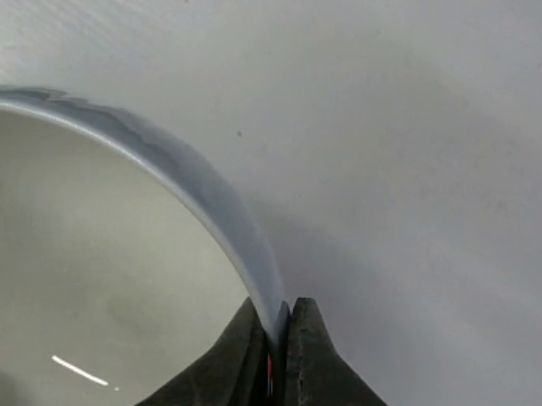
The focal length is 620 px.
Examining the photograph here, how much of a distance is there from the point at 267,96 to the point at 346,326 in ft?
0.493

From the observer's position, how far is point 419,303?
38.1cm

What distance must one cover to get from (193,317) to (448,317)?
0.860 feet

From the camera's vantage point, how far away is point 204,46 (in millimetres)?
340

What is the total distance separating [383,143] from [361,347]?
0.427 feet

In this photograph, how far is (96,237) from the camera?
16.6 centimetres

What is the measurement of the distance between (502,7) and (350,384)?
1.019 ft

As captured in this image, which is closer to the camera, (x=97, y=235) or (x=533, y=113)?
(x=97, y=235)

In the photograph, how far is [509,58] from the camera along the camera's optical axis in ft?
1.141

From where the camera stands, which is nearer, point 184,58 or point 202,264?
point 202,264

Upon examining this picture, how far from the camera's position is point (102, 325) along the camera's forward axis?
0.174 m

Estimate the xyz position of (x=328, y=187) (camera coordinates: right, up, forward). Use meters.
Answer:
(0.034, 0.009, 0.361)

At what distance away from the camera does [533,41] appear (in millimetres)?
346

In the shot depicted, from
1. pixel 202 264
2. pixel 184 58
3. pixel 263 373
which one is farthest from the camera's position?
pixel 184 58

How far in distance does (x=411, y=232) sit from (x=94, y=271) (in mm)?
240

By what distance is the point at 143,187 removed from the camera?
0.147 m

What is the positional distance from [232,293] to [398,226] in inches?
9.17

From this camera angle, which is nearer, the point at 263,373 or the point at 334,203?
the point at 263,373

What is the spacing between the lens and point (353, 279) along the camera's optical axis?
376mm

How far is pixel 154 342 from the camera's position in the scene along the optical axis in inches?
6.75

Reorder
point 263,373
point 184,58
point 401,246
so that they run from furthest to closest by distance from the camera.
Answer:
point 401,246 → point 184,58 → point 263,373

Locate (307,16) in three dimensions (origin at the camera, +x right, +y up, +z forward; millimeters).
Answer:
(20, 101, 338)

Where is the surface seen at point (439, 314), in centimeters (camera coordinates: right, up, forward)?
(10.7, -7.1, 38.4)
